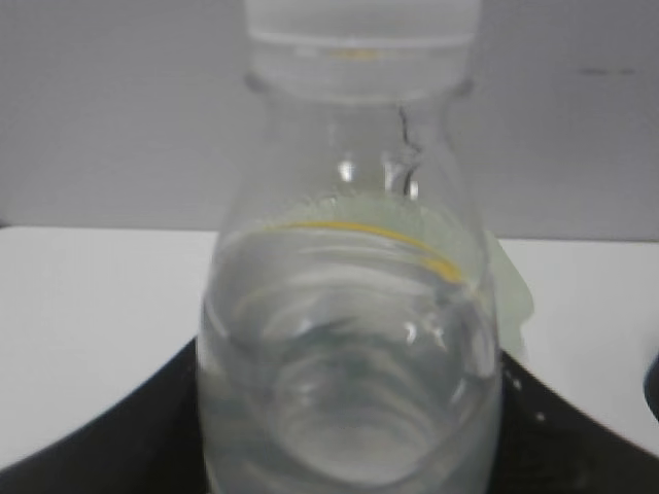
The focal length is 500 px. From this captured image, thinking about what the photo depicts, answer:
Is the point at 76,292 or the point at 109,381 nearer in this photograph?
the point at 109,381

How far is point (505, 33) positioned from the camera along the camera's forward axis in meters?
0.34

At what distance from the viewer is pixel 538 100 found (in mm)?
384

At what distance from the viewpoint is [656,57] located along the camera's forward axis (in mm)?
366

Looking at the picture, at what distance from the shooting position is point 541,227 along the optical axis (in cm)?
47.8

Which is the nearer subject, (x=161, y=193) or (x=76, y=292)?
(x=76, y=292)

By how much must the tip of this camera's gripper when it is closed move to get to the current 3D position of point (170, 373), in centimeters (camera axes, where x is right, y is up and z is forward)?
(-3.3, 0.8, -2.4)

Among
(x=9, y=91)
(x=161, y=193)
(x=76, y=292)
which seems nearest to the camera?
(x=9, y=91)

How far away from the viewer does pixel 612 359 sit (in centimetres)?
38.4

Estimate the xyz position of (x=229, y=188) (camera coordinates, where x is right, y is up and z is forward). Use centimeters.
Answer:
(-9.0, 3.6, 45.2)

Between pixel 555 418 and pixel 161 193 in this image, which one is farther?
pixel 161 193

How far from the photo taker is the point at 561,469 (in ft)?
0.22

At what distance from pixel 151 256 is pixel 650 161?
0.44 metres

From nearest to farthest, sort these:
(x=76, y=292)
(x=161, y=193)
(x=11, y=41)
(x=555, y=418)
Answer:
(x=555, y=418)
(x=11, y=41)
(x=76, y=292)
(x=161, y=193)

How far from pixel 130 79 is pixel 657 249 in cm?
48.6

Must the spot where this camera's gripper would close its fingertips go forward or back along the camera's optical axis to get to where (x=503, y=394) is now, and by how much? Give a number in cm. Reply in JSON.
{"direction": "back", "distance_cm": 2.9}

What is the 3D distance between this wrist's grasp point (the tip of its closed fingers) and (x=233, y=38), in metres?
0.29

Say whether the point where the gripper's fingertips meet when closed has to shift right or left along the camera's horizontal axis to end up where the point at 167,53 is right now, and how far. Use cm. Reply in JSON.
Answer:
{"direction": "left", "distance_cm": 11.6}

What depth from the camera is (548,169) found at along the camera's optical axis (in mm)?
433

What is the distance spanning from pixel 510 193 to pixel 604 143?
82 mm

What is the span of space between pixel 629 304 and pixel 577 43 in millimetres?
221

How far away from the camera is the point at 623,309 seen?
1.390 ft

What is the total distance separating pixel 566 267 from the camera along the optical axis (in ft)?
1.52

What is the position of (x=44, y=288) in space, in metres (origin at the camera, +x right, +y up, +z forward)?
(-0.239, -0.050, 0.429)

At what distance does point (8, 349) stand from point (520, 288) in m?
0.38

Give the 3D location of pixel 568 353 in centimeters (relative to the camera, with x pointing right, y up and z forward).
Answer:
(18.1, -9.5, 38.8)

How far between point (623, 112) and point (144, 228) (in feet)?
1.39
